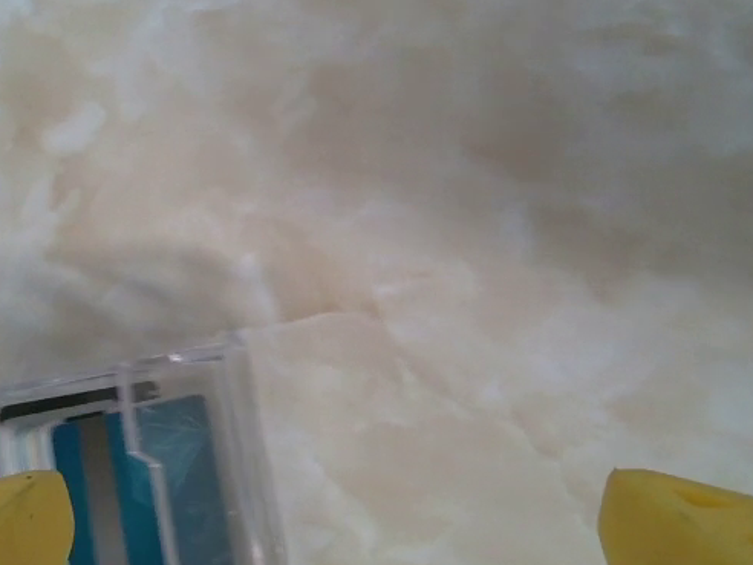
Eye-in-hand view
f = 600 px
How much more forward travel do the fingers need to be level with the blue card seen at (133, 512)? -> Approximately 4.3 centimeters.
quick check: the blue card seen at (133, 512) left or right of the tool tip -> Left.
